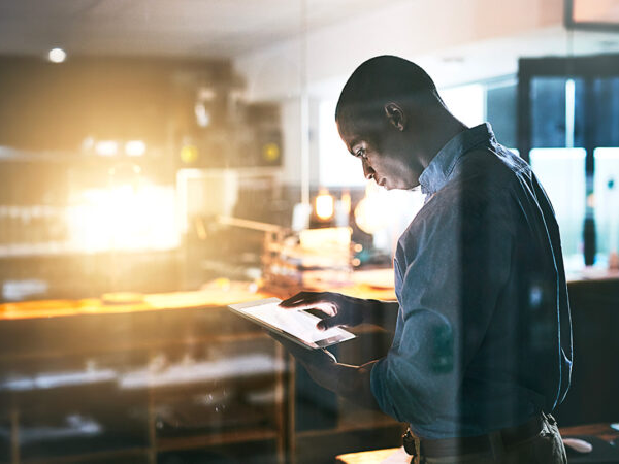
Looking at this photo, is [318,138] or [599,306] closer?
[318,138]

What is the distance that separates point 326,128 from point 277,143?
0.82 metres

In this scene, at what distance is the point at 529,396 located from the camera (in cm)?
137

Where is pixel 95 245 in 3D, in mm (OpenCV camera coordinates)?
(-724, 47, 2575)

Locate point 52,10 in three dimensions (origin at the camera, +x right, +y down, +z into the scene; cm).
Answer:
(-75, -65, 222)

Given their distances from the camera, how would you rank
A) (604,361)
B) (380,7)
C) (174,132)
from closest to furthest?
(380,7)
(174,132)
(604,361)

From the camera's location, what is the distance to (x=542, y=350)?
4.48ft

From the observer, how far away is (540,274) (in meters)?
1.35

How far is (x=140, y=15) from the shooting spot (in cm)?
221

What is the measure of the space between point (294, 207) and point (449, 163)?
52.9 inches

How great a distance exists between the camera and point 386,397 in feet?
4.25

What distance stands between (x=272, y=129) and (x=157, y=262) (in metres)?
0.63

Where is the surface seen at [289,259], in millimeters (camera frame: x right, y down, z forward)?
(-60, 81, 2271)

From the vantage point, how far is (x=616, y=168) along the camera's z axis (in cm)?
372

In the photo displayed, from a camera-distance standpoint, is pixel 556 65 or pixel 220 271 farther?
pixel 556 65

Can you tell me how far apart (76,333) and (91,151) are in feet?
2.36

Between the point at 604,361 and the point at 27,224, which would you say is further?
the point at 604,361

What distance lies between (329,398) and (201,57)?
123 cm

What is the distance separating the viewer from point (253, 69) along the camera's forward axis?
229cm

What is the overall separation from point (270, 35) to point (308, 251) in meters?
0.65

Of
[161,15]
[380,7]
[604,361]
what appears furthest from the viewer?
[604,361]

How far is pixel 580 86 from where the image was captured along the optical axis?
3.73m

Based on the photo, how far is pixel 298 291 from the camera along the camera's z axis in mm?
1637
